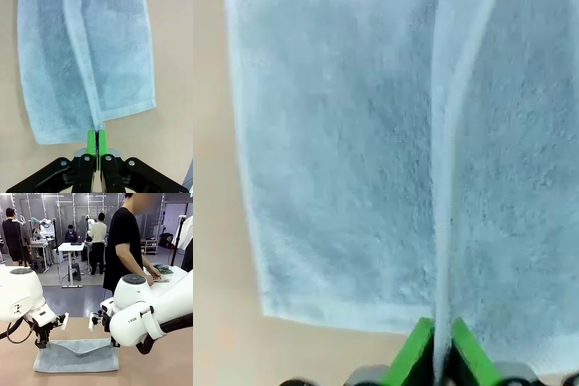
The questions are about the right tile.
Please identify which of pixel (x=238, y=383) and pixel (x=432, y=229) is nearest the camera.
pixel (x=432, y=229)

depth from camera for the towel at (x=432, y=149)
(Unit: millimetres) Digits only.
204

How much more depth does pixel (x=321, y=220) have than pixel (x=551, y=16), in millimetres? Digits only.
55

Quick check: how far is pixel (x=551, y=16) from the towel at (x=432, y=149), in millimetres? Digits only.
86

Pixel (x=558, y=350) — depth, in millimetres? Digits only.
204

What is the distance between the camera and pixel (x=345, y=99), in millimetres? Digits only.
213

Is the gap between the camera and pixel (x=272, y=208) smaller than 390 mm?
Yes.

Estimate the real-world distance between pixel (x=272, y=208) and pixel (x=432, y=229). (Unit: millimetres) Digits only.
91

